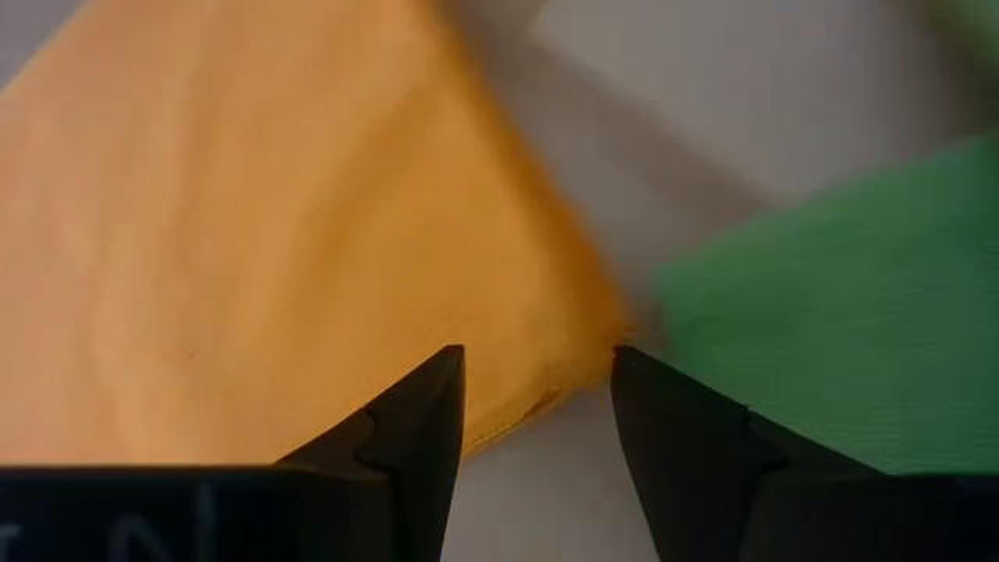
distance gripper fingertips→the orange microfiber towel seen at <286, 220>, in cm? Leave out the unit.
8.9
